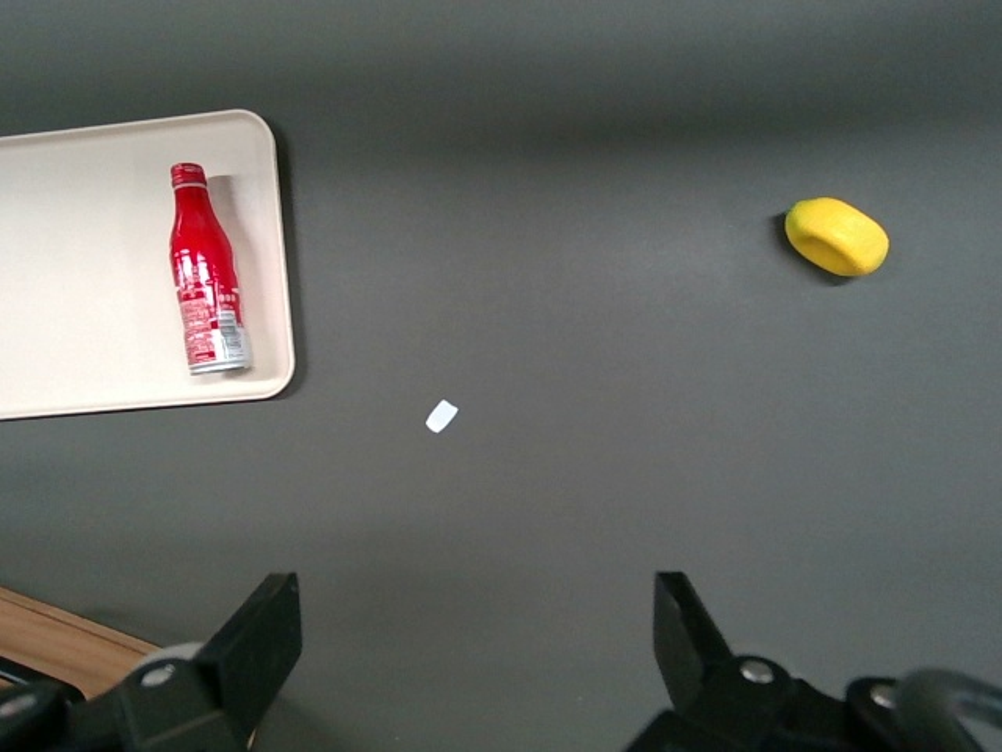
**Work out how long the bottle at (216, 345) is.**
Lengthwise, the bottle at (216, 345) comes in at around 19 centimeters.

